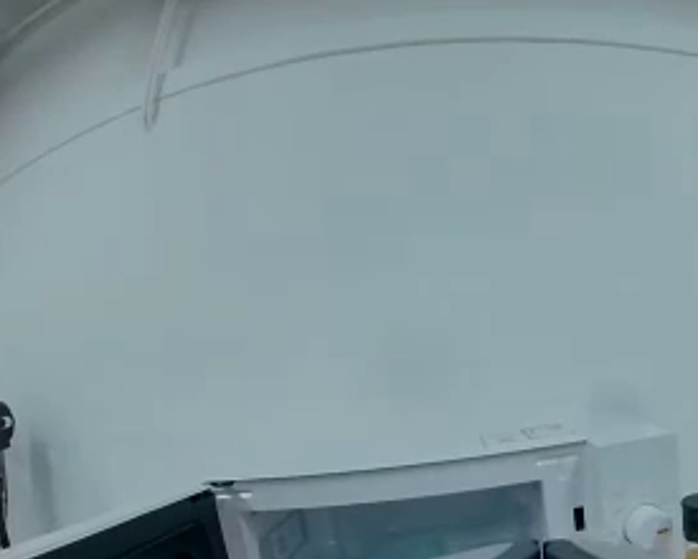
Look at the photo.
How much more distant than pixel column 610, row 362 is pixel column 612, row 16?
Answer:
26.5 centimetres
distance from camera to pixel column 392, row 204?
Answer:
107.2 centimetres
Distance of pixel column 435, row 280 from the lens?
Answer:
98.2 centimetres
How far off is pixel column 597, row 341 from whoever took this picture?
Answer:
80.8 centimetres
